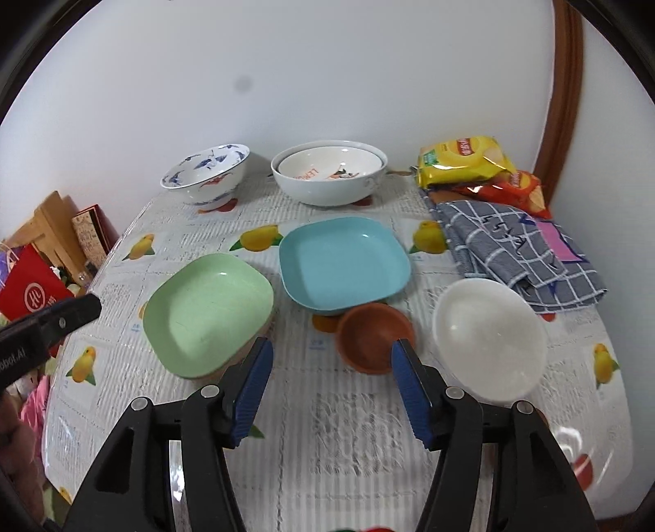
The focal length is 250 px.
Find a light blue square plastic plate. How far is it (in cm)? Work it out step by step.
Location: (343, 264)
Endpoints: (282, 280), (401, 245)
Apparent span = sqrt((401 - 282)**2 + (280 - 245)**2) = 124 px
Physical span ~ 14.6 cm
Distance from the camera = focal length * physical span / apparent span = 250 * 14.6 / 124 = 29.4 cm
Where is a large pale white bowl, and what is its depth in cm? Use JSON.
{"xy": [328, 188], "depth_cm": 33.8}
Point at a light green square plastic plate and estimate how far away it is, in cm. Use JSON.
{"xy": [207, 313], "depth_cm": 26.2}
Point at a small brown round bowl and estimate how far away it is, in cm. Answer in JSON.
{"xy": [373, 337], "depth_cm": 23.8}
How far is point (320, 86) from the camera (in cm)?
37.7
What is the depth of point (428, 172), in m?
0.40
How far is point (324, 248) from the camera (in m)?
0.33
